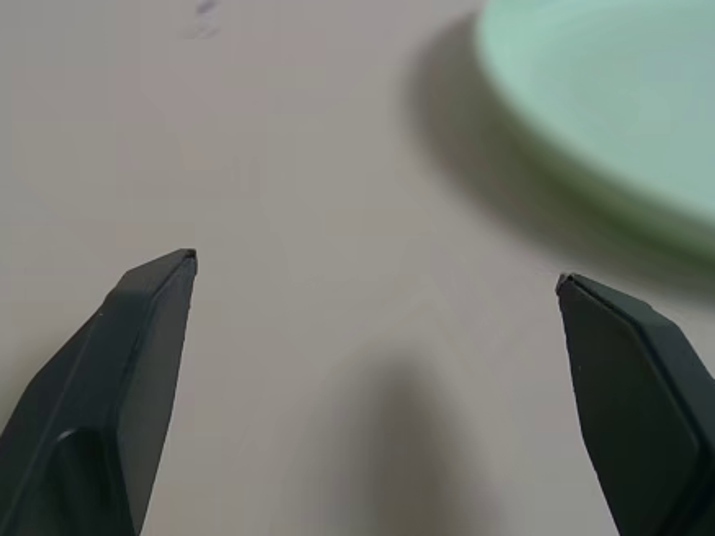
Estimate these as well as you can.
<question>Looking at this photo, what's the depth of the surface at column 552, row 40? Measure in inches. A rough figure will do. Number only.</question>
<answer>10</answer>
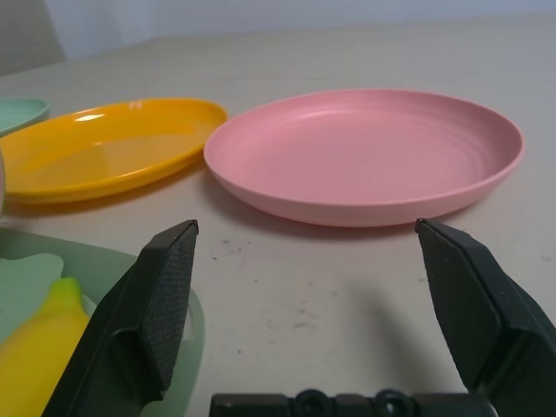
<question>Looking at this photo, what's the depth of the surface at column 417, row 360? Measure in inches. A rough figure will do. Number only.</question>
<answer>5</answer>
